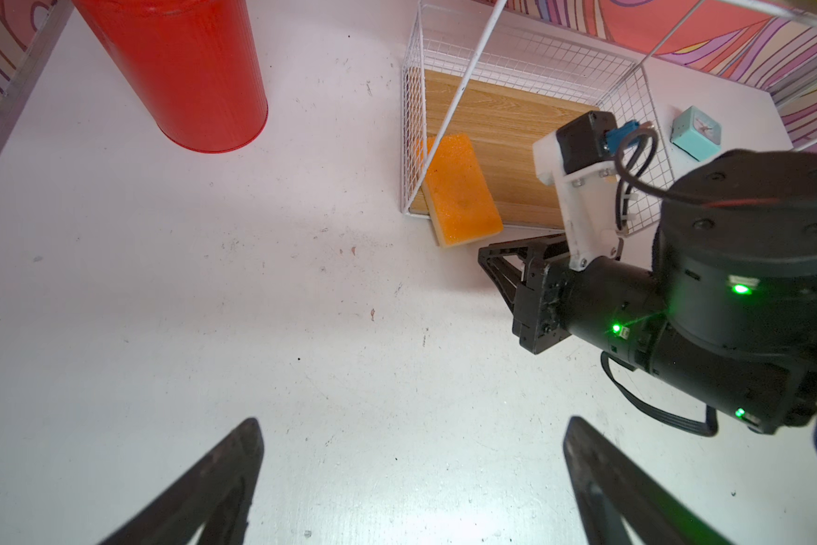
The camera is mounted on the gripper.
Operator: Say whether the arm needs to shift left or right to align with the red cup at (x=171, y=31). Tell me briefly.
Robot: Hmm, left.
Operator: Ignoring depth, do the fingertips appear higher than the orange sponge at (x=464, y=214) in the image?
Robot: No.
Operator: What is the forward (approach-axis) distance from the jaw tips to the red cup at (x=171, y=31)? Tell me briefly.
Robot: Estimated 18.7 cm.
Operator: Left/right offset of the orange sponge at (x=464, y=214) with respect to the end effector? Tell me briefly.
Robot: Around 5.7 cm to the right.
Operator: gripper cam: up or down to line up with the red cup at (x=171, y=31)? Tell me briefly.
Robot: Move the hand up.
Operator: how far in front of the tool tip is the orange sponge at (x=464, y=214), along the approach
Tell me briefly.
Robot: Roughly 25.0 cm ahead of the tips.
